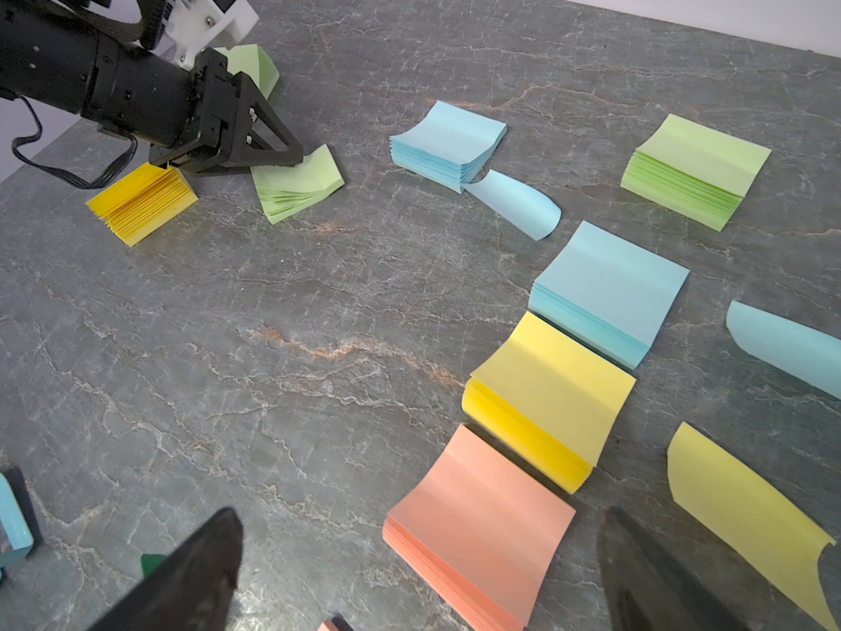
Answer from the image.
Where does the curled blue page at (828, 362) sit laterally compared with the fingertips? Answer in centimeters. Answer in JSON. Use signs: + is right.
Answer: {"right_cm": 24.0}
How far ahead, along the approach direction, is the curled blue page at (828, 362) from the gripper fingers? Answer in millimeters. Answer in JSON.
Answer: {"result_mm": 137}
